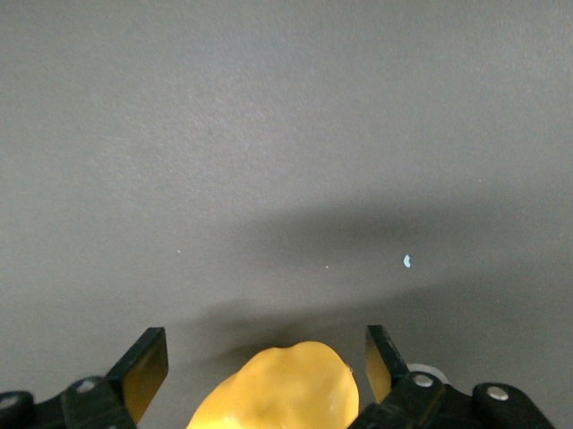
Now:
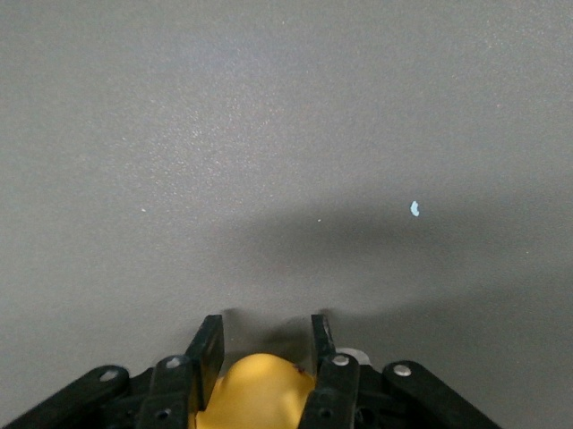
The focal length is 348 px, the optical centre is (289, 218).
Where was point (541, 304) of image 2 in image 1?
[506, 344]
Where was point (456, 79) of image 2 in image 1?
[446, 157]
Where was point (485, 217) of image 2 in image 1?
[464, 271]
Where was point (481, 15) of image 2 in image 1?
[469, 107]
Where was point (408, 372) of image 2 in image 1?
on the gripper
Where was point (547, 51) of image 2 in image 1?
[521, 139]
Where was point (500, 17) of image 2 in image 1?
[484, 109]
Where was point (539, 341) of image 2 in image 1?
[503, 374]
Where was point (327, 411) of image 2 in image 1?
on the gripper
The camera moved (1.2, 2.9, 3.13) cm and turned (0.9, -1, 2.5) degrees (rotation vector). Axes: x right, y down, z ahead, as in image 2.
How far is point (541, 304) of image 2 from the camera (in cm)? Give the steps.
In image 1: (506, 344)
Lens distortion: small
With the camera's turn undone = (506, 344) rotated by (-0.9, 1, -2.5) degrees = (521, 342)
Parallax in y = 342 - 304 = 38 px
Pixels from centre = 342 - 218 = 124 px
Depth = (focal length · move down - pixels from centre · move ahead) / parallax = (348 · 2.9 - 124 · 3.13) / 38 = (1009.2 - 388.12) / 38 = 621.08 / 38 = 16.3 cm
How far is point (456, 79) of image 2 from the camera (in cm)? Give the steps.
In image 1: (446, 157)
Lens distortion: small
With the camera's turn undone = (446, 157) rotated by (-0.9, 1, -2.5) degrees = (450, 155)
Parallax in y = 155 - 79 = 76 px
Pixels from centre = 155 - 218 = -63 px
Depth = (focal length · move down - pixels from centre · move ahead) / parallax = (348 · 2.9 - (-63) · 3.13) / 76 = (1009.2 - (-197.19)) / 76 = 1206.39 / 76 = 15.9 cm
